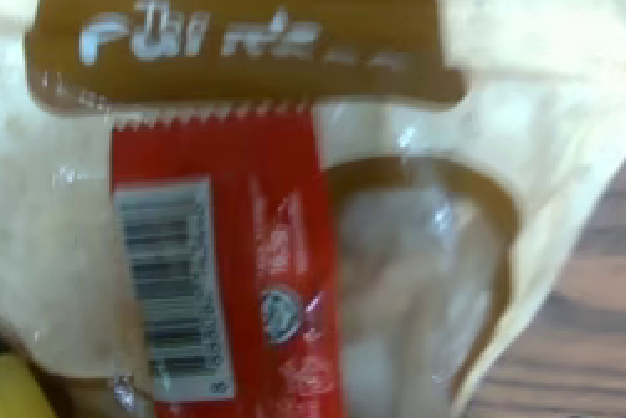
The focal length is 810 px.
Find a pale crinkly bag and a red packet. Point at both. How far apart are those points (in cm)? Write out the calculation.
Pale crinkly bag: pixel (60, 3), depth ≈ 13.6 cm
Red packet: pixel (219, 185), depth ≈ 11.6 cm
Difference in the image plane ≈ 4.1 cm
Depth difference = 13.6 - 11.6 = 2.0 cm
Distance = √(difference in the image plane² + depth difference²) = √(4.1² + 2.0²) = 4.6 cm
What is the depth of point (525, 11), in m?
0.145
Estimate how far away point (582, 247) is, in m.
0.157
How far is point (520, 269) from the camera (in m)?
0.137
